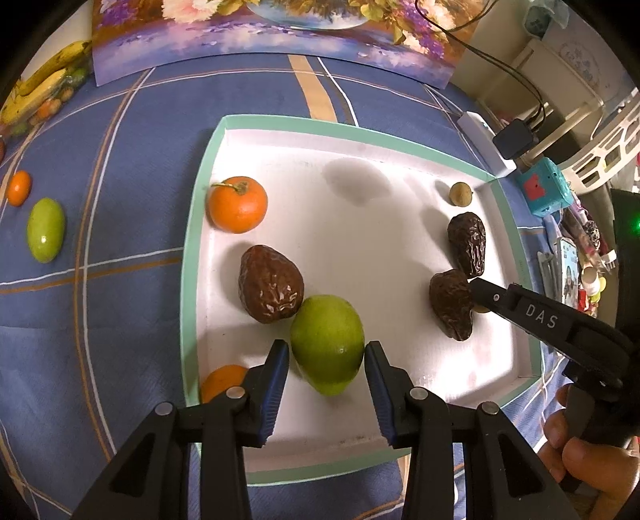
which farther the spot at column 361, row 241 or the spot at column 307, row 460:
The spot at column 361, row 241.
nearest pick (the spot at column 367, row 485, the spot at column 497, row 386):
The spot at column 367, row 485.
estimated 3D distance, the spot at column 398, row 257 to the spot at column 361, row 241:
3 centimeters.
